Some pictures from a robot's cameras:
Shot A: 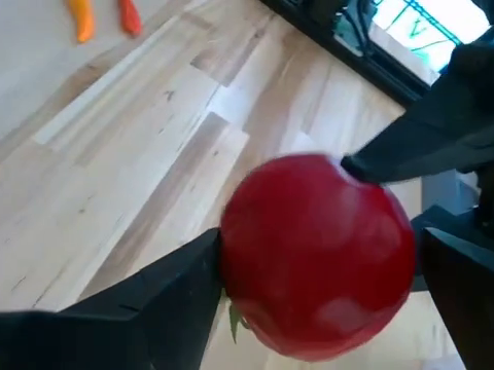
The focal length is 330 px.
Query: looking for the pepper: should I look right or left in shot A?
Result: left
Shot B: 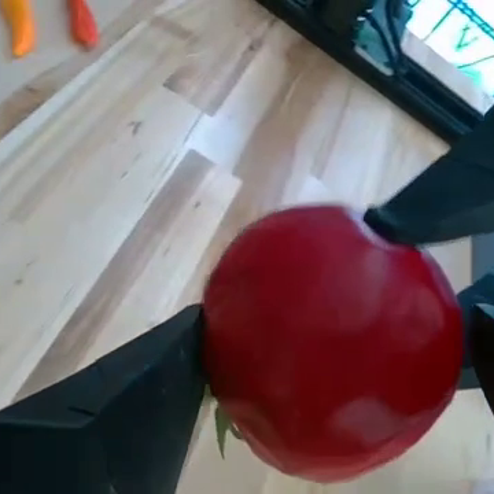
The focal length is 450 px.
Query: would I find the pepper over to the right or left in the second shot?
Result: left
